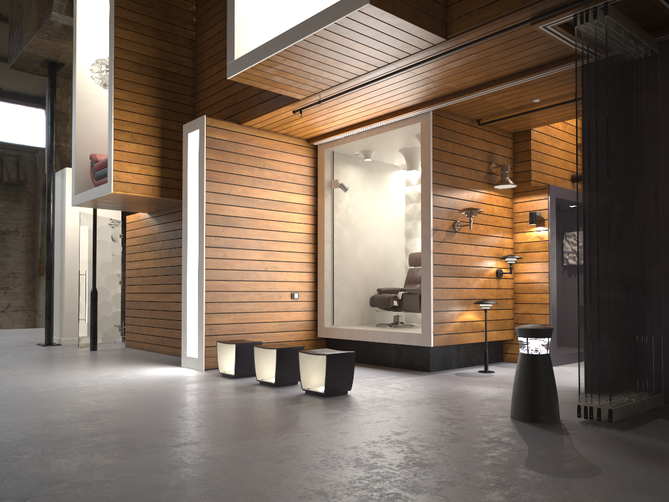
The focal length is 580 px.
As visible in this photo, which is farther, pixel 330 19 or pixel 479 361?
pixel 479 361

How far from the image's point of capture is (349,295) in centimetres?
828

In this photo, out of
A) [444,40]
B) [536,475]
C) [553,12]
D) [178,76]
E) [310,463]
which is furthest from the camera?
[178,76]

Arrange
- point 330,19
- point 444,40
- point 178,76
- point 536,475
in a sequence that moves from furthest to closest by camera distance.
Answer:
point 178,76 → point 444,40 → point 330,19 → point 536,475

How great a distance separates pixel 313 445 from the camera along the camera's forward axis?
3532mm

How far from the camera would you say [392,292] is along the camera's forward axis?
27.5ft

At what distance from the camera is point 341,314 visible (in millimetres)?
8165

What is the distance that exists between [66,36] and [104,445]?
8164mm

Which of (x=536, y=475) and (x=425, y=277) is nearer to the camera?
(x=536, y=475)

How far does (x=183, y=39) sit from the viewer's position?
811cm

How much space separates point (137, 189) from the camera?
7.64m

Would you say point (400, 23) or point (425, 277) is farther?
point (425, 277)

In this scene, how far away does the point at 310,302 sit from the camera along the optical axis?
803 centimetres

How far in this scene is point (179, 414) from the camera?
14.6 feet

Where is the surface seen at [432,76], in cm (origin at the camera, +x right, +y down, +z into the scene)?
(97, -200, 569)

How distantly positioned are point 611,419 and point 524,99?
3786 millimetres

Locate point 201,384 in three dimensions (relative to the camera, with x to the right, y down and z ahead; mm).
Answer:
(-1363, 1066, 5933)

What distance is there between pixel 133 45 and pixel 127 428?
5.65 metres

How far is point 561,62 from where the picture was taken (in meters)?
5.27

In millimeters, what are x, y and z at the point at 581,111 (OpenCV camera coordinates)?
(1832, -1251, 4297)

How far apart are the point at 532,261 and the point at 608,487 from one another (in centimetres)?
508

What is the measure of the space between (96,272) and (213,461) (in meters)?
7.10

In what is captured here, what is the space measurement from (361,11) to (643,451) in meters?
3.58
